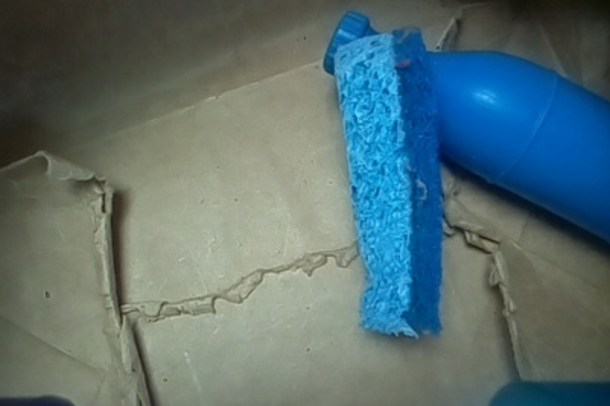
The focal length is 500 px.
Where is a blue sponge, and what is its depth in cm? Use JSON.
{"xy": [382, 73], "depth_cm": 10.8}
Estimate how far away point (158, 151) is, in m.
0.160
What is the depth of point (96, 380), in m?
0.148
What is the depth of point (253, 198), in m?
0.155
